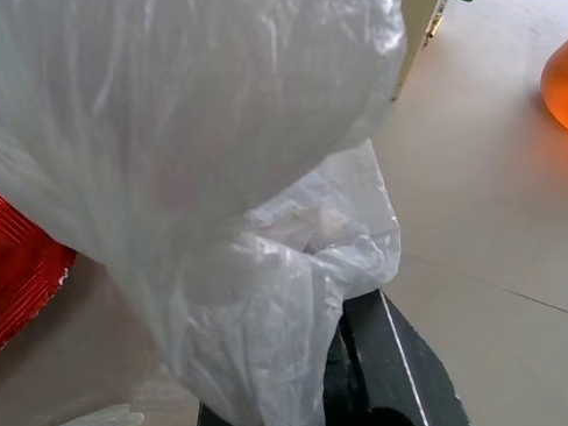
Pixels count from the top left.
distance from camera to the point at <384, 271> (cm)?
7.2cm
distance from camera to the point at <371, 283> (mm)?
70mm
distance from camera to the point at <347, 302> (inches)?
2.6in
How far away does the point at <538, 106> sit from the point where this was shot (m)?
0.280m
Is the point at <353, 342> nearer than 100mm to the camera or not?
yes
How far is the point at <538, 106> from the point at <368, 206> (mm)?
246mm
